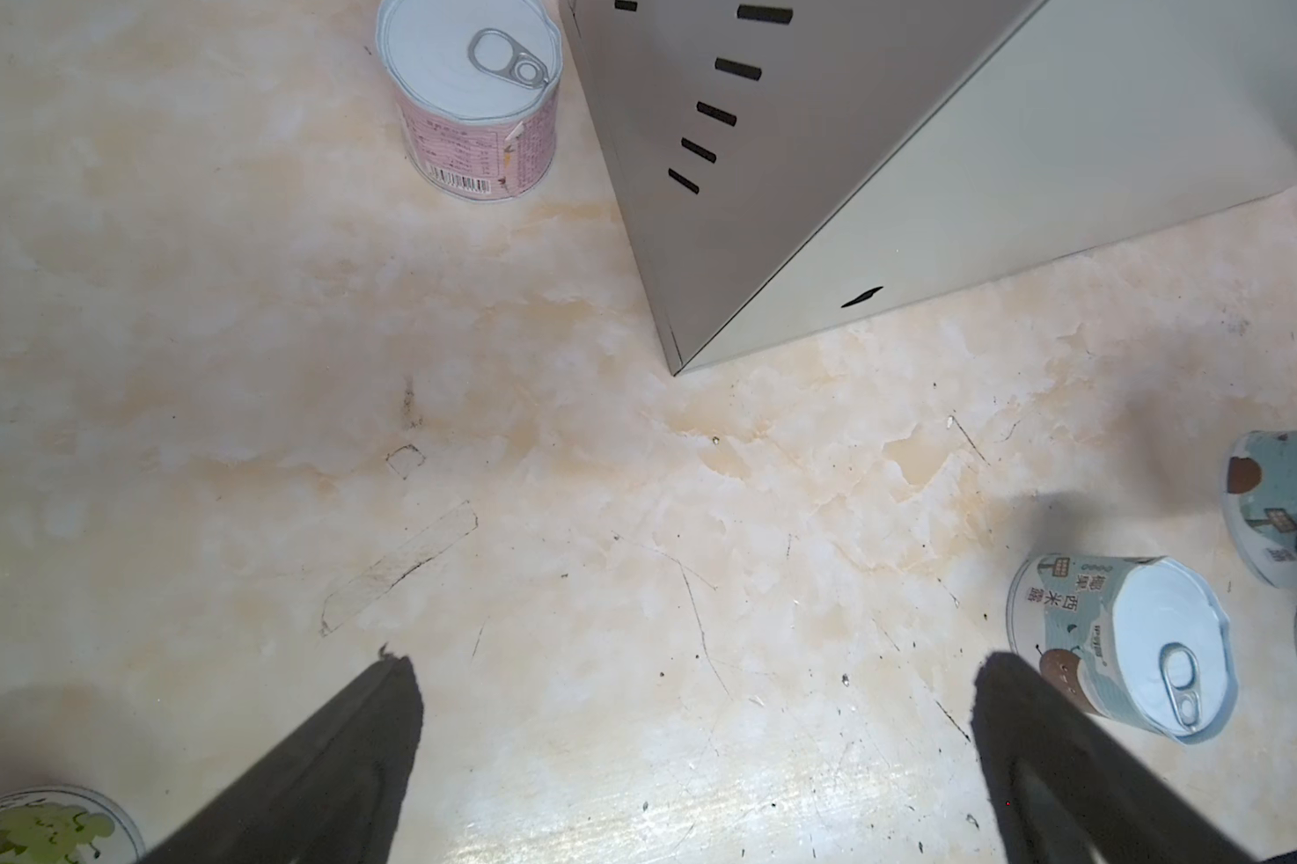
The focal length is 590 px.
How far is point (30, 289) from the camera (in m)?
0.236
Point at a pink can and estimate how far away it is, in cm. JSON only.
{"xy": [466, 32], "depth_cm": 25.0}
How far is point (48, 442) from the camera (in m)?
0.226
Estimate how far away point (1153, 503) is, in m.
0.368
